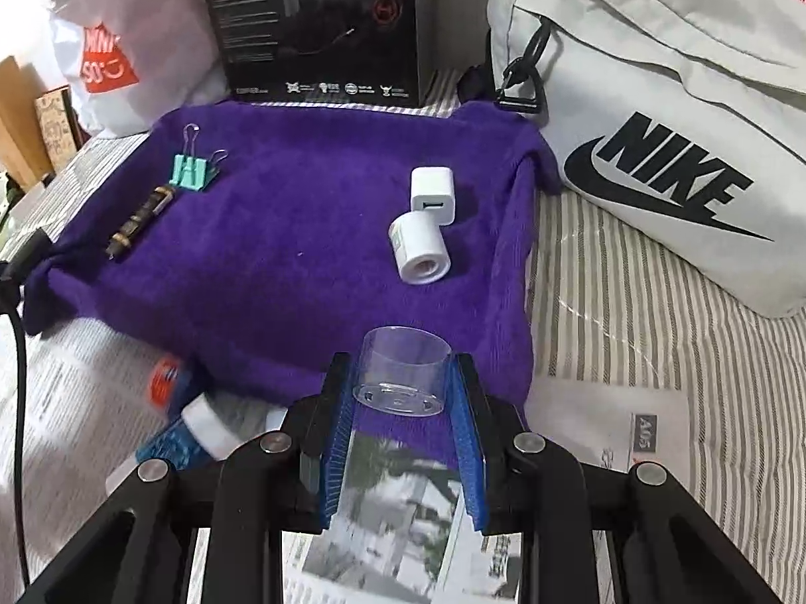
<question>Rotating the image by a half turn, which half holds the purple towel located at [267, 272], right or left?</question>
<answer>Right.</answer>
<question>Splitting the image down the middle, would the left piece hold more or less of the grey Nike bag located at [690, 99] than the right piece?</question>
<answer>Less.</answer>
